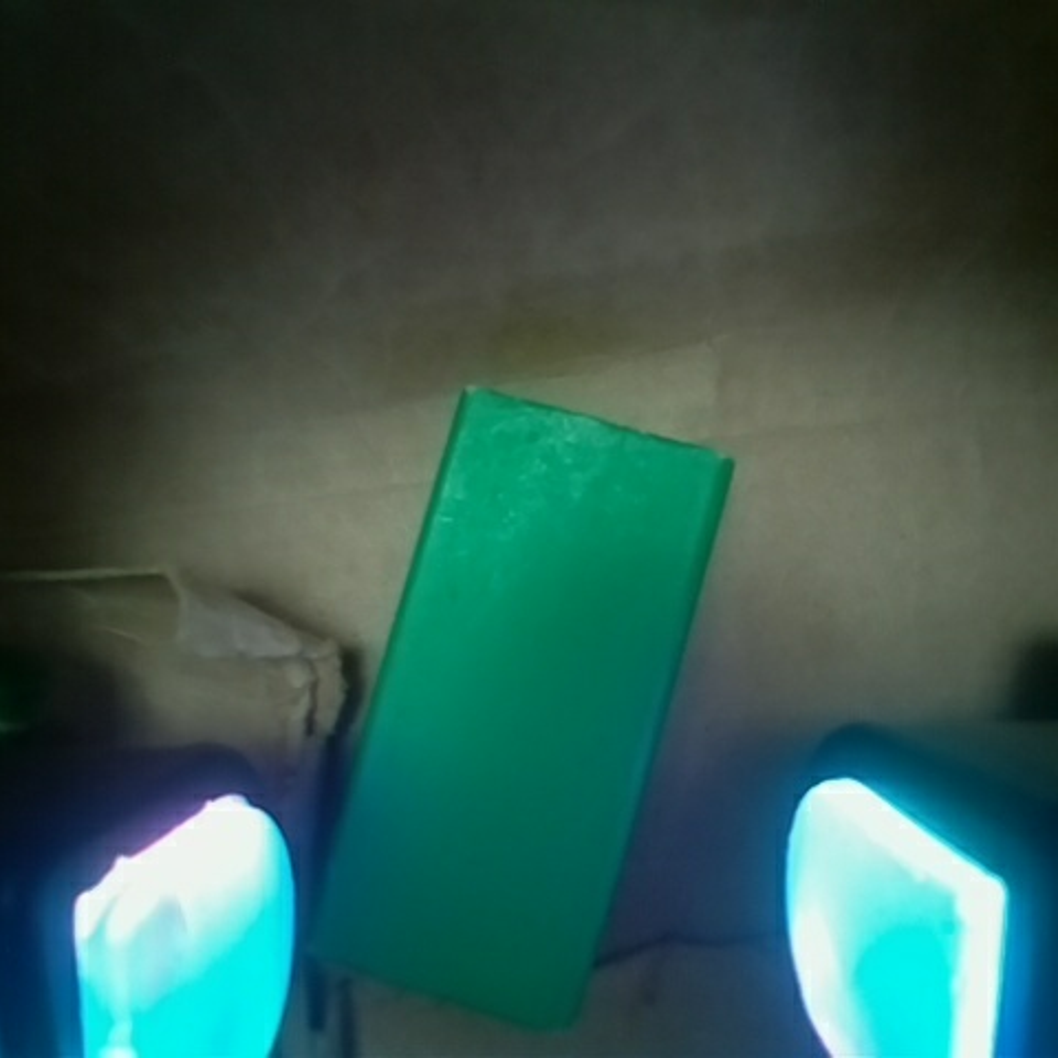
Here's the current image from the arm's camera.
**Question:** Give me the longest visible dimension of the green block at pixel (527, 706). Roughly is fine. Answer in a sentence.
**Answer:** The longest visible dimension of the green block at pixel (527, 706) is 2 inches.

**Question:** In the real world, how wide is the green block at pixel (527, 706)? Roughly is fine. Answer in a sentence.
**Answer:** The green block at pixel (527, 706) measures 1 inch across.

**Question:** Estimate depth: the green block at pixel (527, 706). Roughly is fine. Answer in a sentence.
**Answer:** The picture puts the green block at pixel (527, 706) at a depth of 3 inches.

